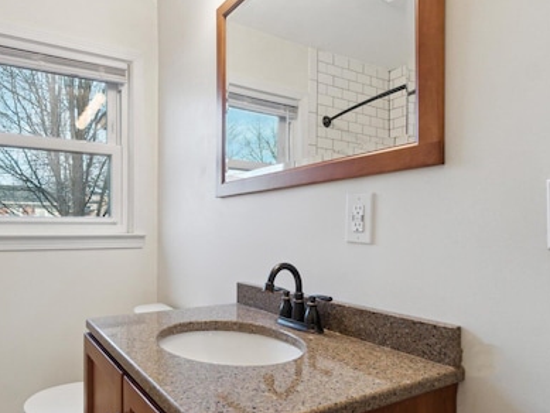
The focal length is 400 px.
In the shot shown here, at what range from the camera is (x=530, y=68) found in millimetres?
771

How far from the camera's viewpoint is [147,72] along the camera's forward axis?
215 cm

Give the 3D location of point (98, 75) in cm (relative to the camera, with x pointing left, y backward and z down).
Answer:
(95, -204, -70)

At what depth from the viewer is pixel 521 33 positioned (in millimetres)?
785

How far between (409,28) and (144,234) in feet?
5.23

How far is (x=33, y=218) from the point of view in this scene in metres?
1.80

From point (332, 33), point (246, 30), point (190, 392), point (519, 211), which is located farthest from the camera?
point (246, 30)

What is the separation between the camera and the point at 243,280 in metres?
1.43

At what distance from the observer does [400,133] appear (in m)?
0.96

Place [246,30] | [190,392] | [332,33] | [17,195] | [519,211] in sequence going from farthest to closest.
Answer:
[17,195] > [246,30] > [332,33] > [519,211] > [190,392]

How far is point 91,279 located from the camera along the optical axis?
189 cm

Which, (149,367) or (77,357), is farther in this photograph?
(77,357)

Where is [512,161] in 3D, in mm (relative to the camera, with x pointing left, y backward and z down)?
(-413, -781, -75)

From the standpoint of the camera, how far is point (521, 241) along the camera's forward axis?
0.76 meters

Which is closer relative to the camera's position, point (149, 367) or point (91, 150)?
point (149, 367)

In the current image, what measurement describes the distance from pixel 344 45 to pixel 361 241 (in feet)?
1.77

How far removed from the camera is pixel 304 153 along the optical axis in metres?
1.22

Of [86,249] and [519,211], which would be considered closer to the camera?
[519,211]

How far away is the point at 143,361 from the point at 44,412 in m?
0.98

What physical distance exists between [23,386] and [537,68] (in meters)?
2.16

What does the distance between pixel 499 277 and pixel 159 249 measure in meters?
1.69

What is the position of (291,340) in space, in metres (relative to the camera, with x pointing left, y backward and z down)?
(-0.04, -1.00, 0.34)

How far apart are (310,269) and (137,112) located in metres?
1.44
